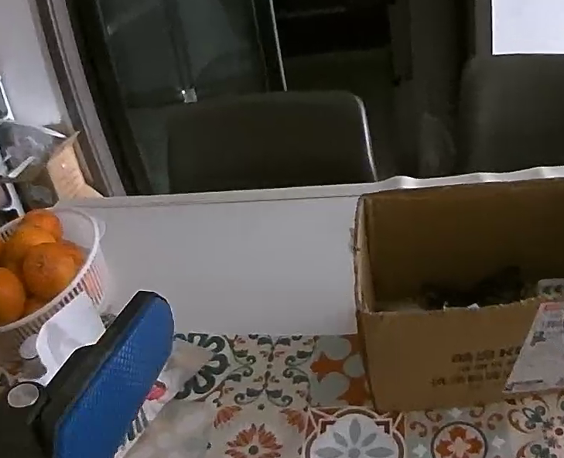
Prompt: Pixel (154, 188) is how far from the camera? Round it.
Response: 2.0 m

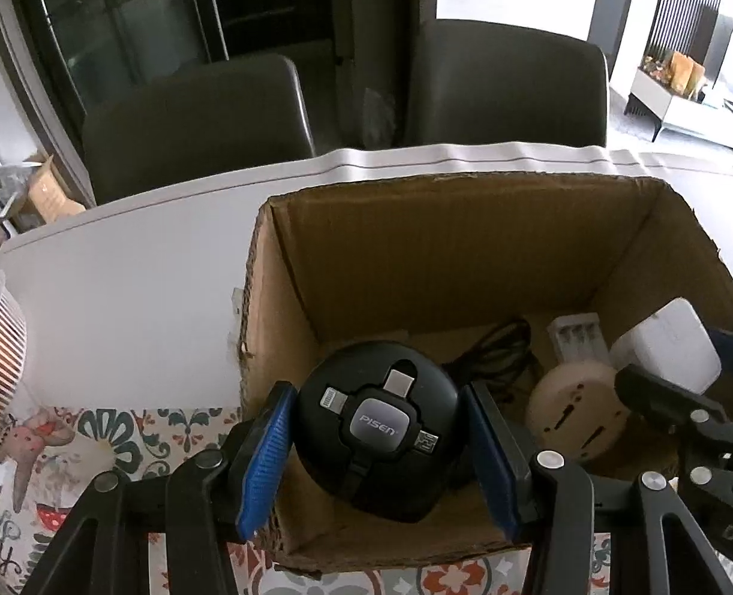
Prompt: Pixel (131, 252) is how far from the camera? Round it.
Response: 0.4 m

